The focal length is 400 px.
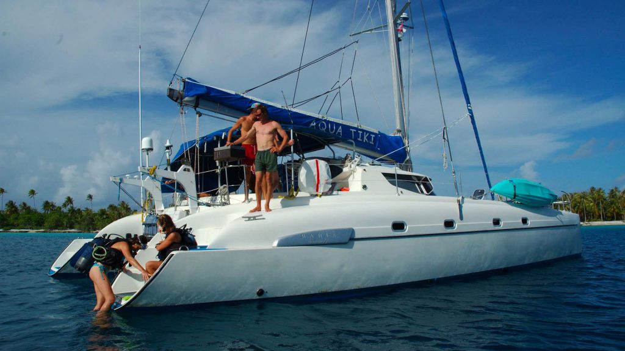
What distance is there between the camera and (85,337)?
3924 mm

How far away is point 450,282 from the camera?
6512mm

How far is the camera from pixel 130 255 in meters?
5.09

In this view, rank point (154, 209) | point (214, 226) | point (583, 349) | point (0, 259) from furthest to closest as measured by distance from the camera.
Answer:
point (0, 259)
point (154, 209)
point (214, 226)
point (583, 349)

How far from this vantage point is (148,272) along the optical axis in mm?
5160

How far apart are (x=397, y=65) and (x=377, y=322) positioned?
245 inches

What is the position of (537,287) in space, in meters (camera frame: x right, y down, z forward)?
(3.50, 1.74, 6.26)

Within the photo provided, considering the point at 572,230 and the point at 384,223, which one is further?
the point at 572,230

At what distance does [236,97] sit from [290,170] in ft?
5.73

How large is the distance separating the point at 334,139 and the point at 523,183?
3.91 metres

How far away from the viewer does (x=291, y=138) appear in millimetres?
6297

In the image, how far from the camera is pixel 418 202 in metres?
6.52

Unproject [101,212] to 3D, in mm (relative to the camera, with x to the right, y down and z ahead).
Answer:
(-36288, 6354, 69250)

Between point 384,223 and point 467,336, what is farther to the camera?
point 384,223

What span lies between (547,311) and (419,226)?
1.94m

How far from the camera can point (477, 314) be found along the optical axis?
477 centimetres

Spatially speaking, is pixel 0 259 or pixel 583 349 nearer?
pixel 583 349

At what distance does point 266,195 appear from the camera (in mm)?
5672

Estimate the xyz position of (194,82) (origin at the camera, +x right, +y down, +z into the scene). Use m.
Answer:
(-2.00, -1.58, 6.82)

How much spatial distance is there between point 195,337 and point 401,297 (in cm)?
291

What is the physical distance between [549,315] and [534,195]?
3.81 metres

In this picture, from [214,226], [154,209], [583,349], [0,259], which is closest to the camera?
[583,349]

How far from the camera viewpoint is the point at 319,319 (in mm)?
4496
